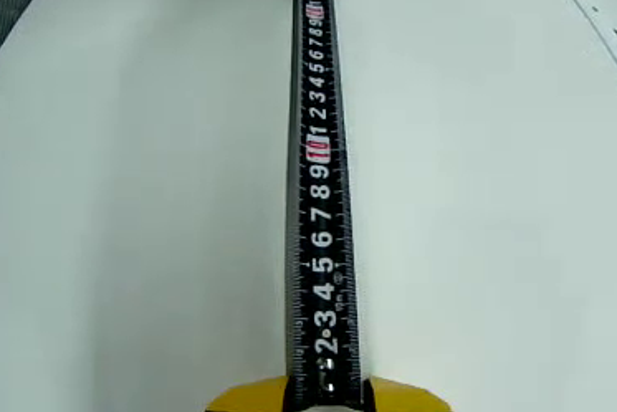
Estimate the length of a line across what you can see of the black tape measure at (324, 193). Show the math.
Actual size: about 2.4 cm
Edge pixels: (289, 196), (348, 192)
Apparent size = sqrt((348 - 289)^2 + (196 - 192)^2) = 59 px
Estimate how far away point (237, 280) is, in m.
0.141
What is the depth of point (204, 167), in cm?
15.7
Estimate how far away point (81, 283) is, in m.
0.134
